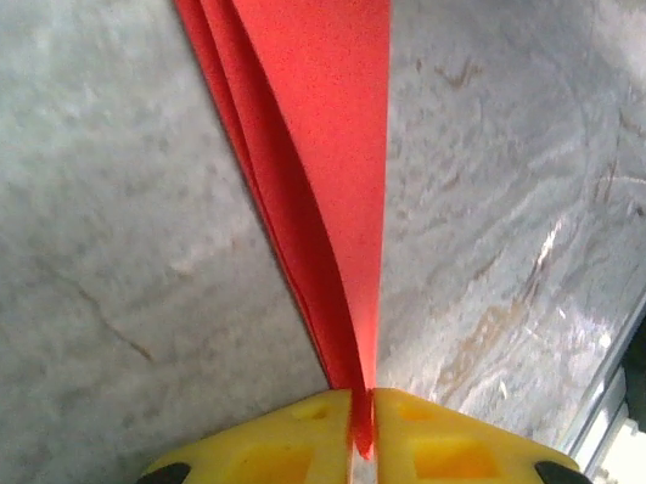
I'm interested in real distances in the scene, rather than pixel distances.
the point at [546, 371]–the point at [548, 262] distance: 42 millimetres
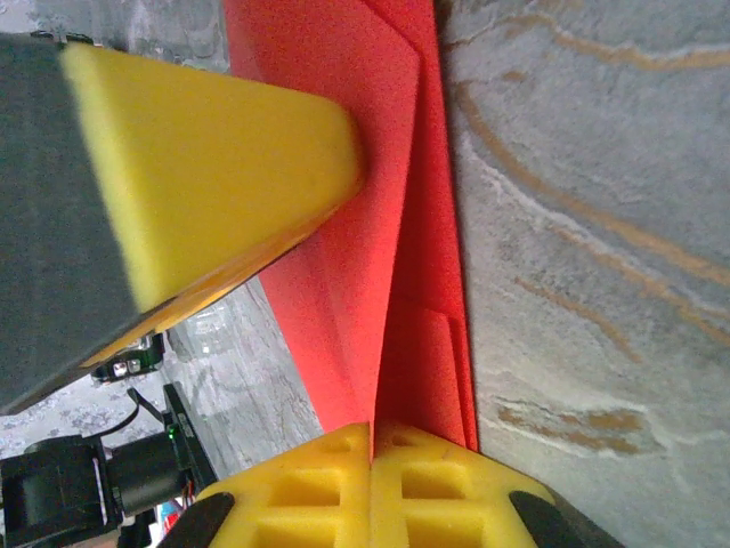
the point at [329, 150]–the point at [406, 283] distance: 27 millimetres
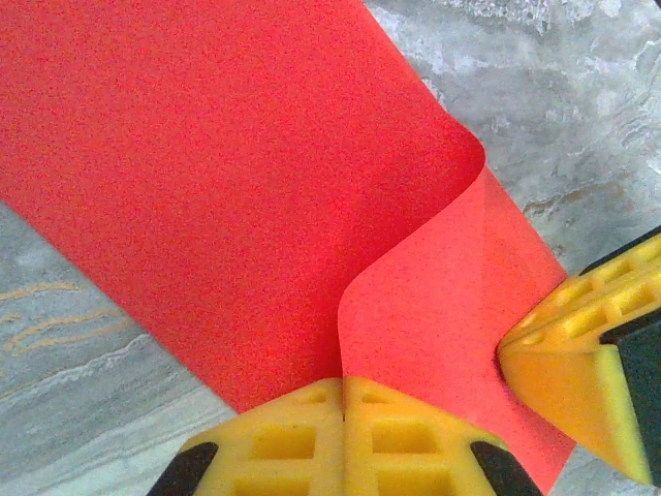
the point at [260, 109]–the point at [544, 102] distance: 96 millimetres
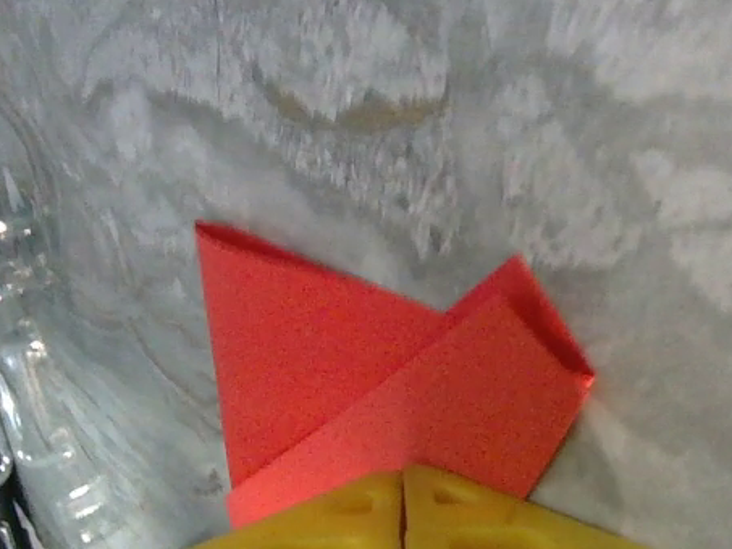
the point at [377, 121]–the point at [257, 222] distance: 37 millimetres
